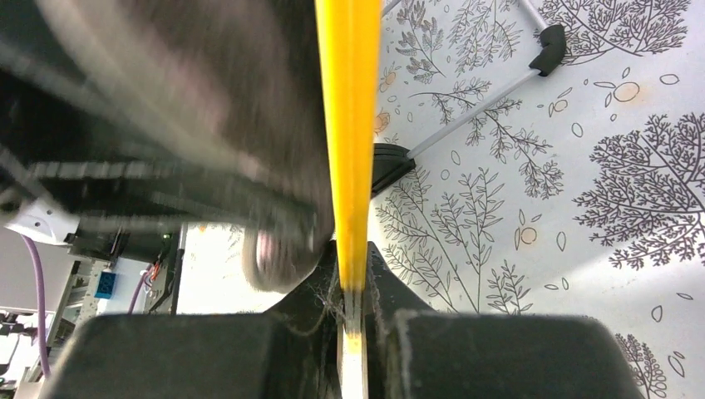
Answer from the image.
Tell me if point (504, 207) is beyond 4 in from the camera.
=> yep
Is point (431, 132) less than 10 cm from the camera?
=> nope
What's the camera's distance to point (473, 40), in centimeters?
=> Somewhere near 22.5 cm.
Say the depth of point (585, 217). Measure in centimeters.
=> The depth is 14.6 cm.
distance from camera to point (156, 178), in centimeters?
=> 10.1 cm from the camera.
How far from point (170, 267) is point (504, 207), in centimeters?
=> Roughly 51.5 cm.
